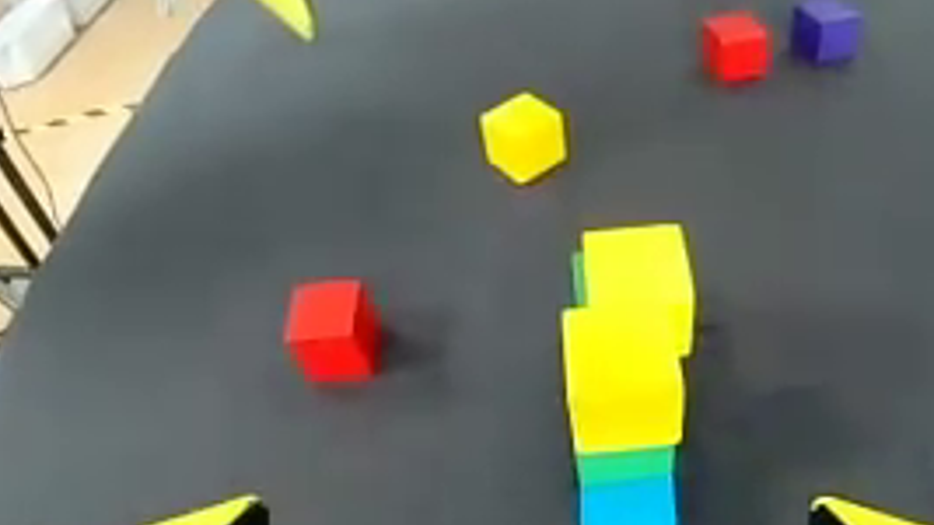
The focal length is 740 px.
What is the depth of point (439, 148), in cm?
41.0
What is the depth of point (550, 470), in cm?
26.7
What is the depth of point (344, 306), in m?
0.294
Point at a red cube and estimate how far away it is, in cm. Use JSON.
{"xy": [327, 320], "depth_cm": 29.0}
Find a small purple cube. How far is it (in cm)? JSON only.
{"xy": [827, 29], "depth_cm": 41.7}
